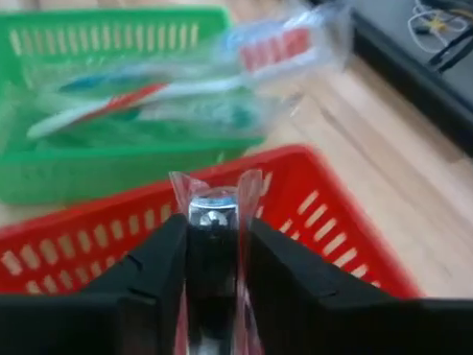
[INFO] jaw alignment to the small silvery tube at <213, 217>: 0.003 meters left, 0.009 meters up.
